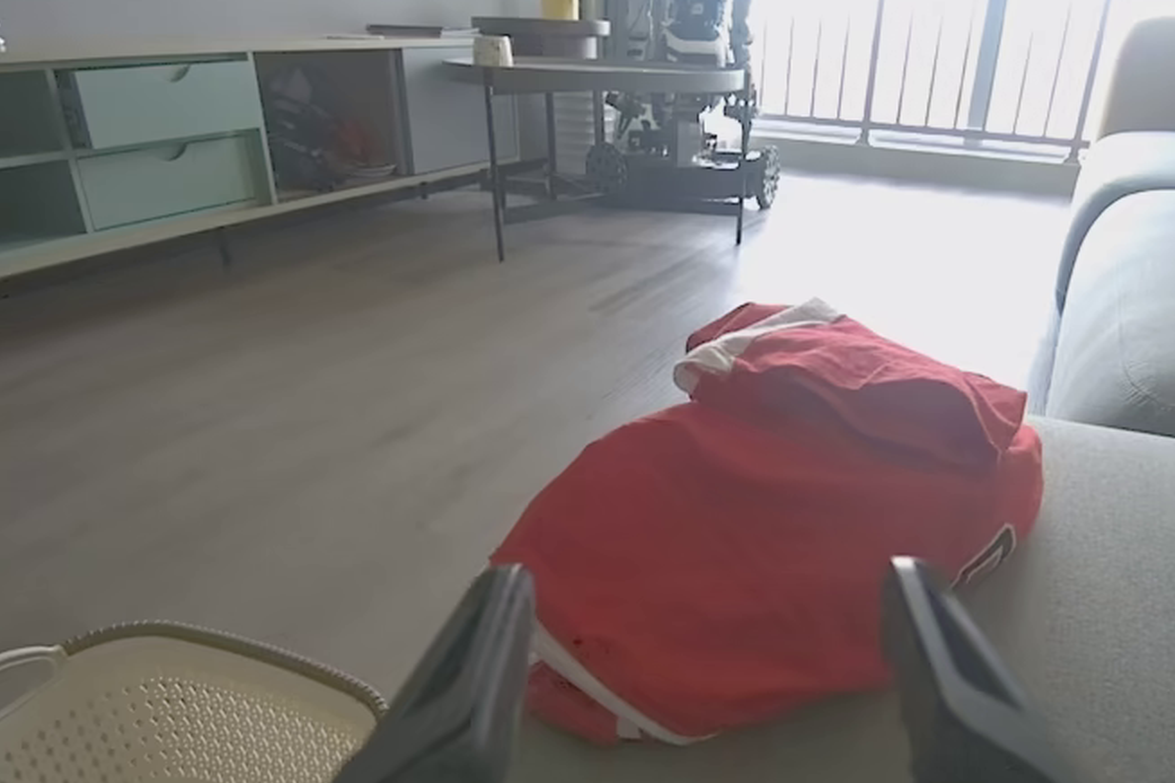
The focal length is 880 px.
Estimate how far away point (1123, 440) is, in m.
0.51
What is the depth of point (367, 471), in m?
1.22
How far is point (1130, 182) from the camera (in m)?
1.63
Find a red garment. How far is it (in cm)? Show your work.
Location: (839, 460)
Opposite edges: (573, 730), (933, 361)
Apparent size = sqrt((933 - 573)**2 + (730 - 361)**2) = 516 px
True size ~ 18.8 cm
Depth = focal length * true size / apparent size = 880 * 18.8 / 516 = 32.1 cm
